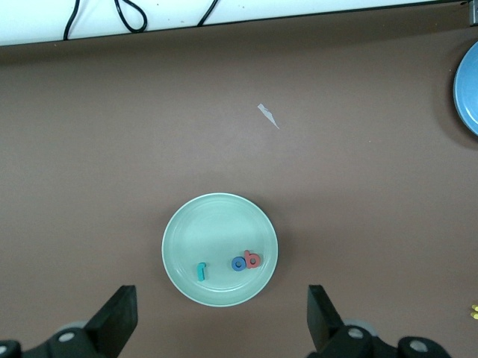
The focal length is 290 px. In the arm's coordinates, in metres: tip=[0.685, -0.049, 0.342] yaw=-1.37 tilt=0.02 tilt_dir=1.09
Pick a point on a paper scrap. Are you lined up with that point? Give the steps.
Paper scrap: pixel (266, 112)
Going straight down, the gripper lands at: (238, 203)
Offset right in the image ≈ 0.051 m
Offset up in the image ≈ 0.156 m
Image right, in the arm's axes = (cos(yaw), sin(yaw)) = (cos(-1.37), sin(-1.37)) = (0.199, -0.980)
Image up, in the arm's axes = (-sin(yaw), cos(yaw)) = (0.980, 0.199)
Move = offset right × image right + offset up × image up = 0.051 × (0.199, -0.980) + 0.156 × (0.980, 0.199) = (0.163, -0.019) m
New position = tip + move = (0.685, -0.049) + (0.163, -0.019) = (0.848, -0.068) m
Distance to move = √(0.163² + (-0.019)²) = 0.164 m
Lined up (within 0.02 m)? 0.164 ≥ 0.02, so no
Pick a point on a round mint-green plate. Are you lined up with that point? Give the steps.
Round mint-green plate: pixel (219, 225)
Going straight down, the gripper lands at: (238, 203)
Offset right in the image ≈ -0.034 m
Offset up in the image ≈ -0.041 m
Image right, in the arm's axes = (cos(yaw), sin(yaw)) = (cos(-1.37), sin(-1.37)) = (0.199, -0.980)
Image up, in the arm's axes = (-sin(yaw), cos(yaw)) = (0.980, 0.199)
Move = offset right × image right + offset up × image up = -0.034 × (0.199, -0.980) + (-0.041) × (0.980, 0.199) = (-0.047, 0.025) m
New position = tip + move = (0.685, -0.049) + (-0.047, 0.025) = (0.638, -0.024) m
Distance to move = √((-0.047)² + 0.025²) = 0.053 m
Lined up (within 0.02 m)? 0.053 ≥ 0.02, so no
